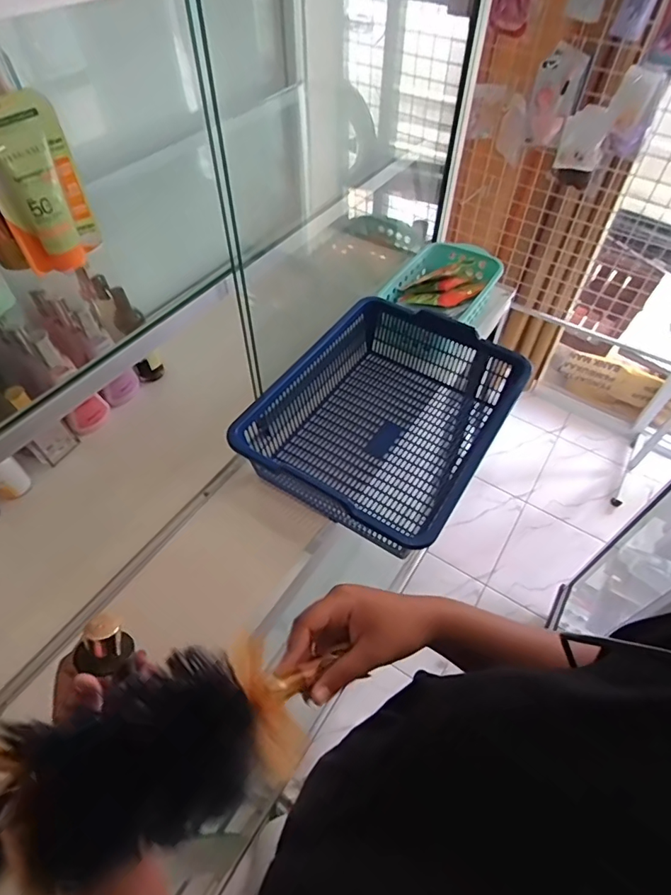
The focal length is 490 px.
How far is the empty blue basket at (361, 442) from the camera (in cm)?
64.8
